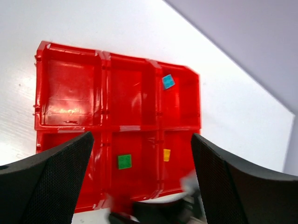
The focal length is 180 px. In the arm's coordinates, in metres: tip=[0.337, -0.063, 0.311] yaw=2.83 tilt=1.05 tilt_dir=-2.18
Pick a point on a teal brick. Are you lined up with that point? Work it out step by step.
Teal brick: at (168, 81)
Where the gripper would land if lowered straight down: (87, 132)
Offset right in the picture ≈ 0.200 m
Offset up in the picture ≈ 0.137 m
Picture right, in the arm's axes = (cos(yaw), sin(yaw)) = (cos(2.83), sin(2.83)) = (-0.952, 0.307)
Picture up, in the arm's axes = (-sin(yaw), cos(yaw)) = (-0.307, -0.952)
Move = offset right * picture right + offset up * picture up = 0.200 * (-0.952, 0.307) + 0.137 * (-0.307, -0.952) = (-0.232, -0.069) m
New position = tip + move = (0.337, -0.063) + (-0.232, -0.069) = (0.105, -0.132) m
Length of the move = sqrt((-0.232)^2 + (-0.069)^2) = 0.242 m
Lined up (within 0.02 m)? 0.242 >= 0.02, so no
